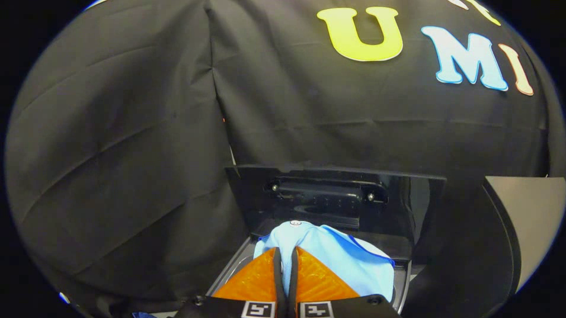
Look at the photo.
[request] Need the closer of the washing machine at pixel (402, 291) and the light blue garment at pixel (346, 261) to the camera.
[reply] light blue garment
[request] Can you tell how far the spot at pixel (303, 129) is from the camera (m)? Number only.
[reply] 0.784
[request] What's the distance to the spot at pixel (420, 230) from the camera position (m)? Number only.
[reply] 0.225
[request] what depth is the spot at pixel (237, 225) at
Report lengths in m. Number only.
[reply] 0.853
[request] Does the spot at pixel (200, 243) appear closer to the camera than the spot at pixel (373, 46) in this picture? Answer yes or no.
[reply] No.
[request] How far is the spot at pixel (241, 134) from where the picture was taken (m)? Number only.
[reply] 0.802
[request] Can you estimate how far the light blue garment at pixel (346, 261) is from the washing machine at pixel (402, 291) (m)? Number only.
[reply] 0.248
